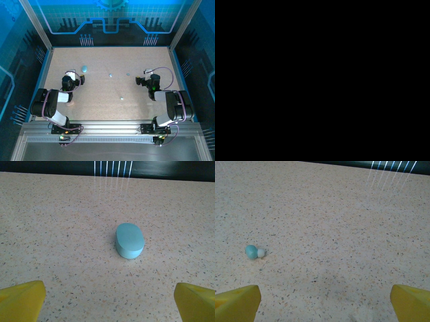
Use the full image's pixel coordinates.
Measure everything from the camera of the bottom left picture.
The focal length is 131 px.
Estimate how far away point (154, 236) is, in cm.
23.6
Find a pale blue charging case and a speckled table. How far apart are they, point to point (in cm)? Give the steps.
Pale blue charging case: pixel (130, 240), depth ~ 19.2 cm
Speckled table: pixel (50, 221), depth ~ 24.3 cm
Difference across the image ~ 14.4 cm
Depth difference = 24.3 - 19.2 = 5.1 cm
Distance = sqrt(difference across the image**2 + depth difference**2) = sqrt(14.4**2 + 5.1**2) = 15.3 cm
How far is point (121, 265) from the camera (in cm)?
19.1
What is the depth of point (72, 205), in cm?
28.3
